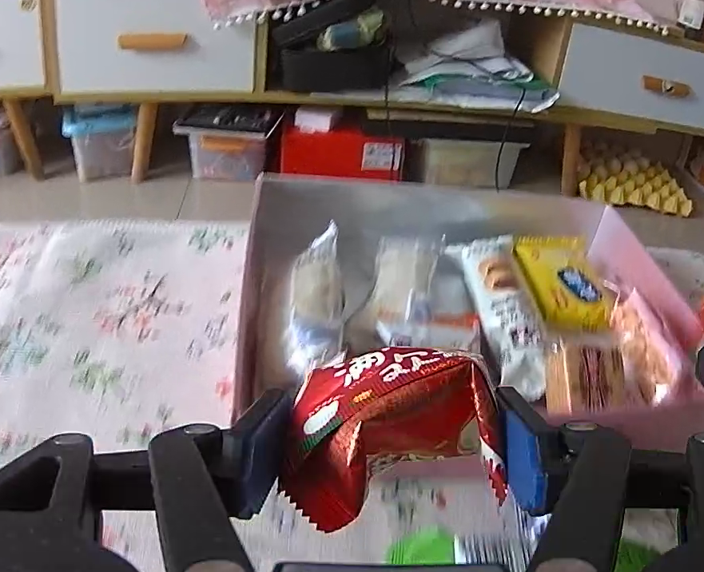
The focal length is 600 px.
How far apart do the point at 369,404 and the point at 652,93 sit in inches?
44.99

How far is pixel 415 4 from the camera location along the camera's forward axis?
3.365ft

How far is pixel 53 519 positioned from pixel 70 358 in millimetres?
246

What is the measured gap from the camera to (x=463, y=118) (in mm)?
1041

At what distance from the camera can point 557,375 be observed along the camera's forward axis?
10.28 inches

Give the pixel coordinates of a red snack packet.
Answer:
[394,424]

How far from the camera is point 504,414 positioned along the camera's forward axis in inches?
4.86

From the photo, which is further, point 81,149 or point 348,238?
point 81,149

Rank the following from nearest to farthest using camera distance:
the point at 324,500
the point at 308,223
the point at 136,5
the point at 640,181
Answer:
1. the point at 324,500
2. the point at 308,223
3. the point at 136,5
4. the point at 640,181

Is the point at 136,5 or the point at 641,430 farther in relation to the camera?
the point at 136,5

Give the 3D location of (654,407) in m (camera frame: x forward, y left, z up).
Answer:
(0.241, -0.136, -0.056)

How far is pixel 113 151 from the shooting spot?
1.07 metres

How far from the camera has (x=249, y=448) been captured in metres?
0.10

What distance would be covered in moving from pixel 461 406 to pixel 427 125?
975 mm

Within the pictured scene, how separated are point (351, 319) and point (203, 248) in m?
0.12

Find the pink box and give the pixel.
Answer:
(266, 232)

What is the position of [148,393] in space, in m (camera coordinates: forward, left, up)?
(0.278, 0.100, -0.053)

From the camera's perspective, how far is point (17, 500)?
0.255 ft

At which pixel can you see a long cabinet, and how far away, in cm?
(221, 51), 93.1 cm

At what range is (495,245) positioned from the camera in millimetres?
373
